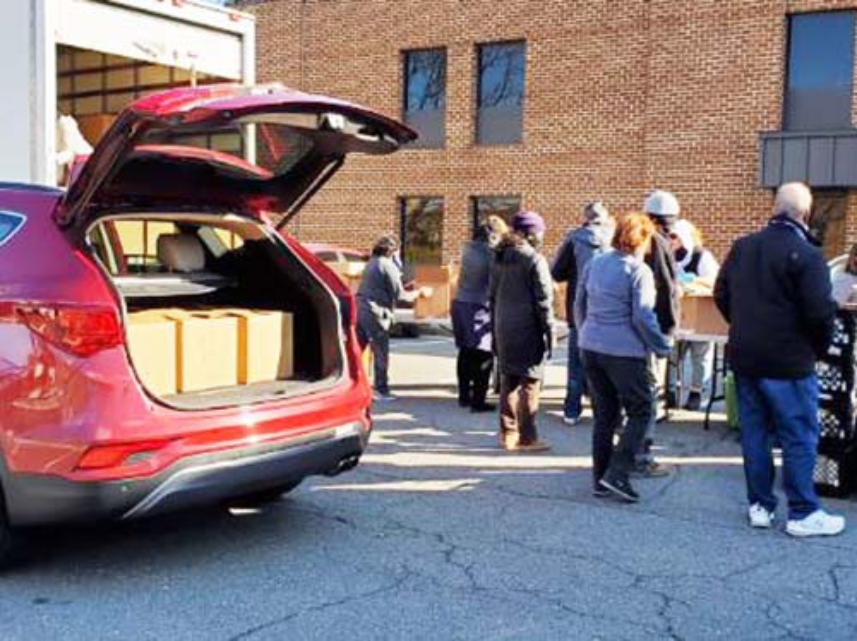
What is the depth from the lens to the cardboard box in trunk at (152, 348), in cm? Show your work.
Edge pixels: (153, 310), (155, 395)
Actual size across the view ≈ 38.6 cm
Size in the image = √((155 - 153)² + (395 - 310)²) = 85 px
Focal length ≈ 1070 px
Distance from the camera = focal length · actual size / size in the image = 1070 · 38.6 / 85 = 485.9 cm
